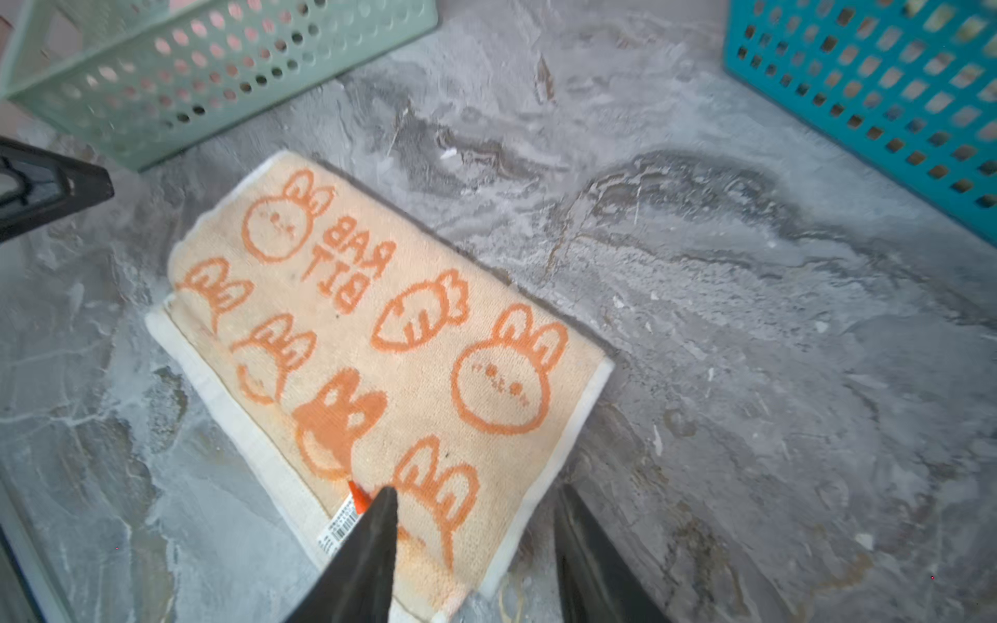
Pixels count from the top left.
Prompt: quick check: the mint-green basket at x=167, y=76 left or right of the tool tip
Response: left

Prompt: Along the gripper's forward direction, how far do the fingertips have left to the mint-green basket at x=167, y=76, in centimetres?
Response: 25.5 cm

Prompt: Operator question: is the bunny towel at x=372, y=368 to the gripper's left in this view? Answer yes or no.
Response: yes

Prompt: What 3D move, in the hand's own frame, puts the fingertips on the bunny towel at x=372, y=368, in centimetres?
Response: left 5.4 cm, down 2.7 cm and forward 9.4 cm

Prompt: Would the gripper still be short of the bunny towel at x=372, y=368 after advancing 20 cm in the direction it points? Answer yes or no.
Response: no

